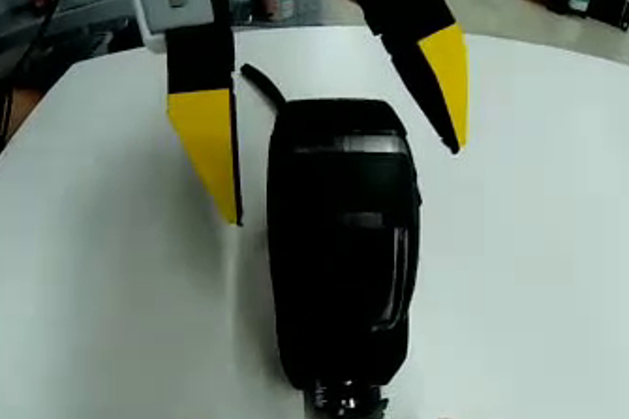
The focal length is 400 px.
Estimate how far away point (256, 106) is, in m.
0.278
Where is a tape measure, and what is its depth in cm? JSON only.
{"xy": [340, 256], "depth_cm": 11.2}
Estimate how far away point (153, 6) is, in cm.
10.6
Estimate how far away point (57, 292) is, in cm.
16.6
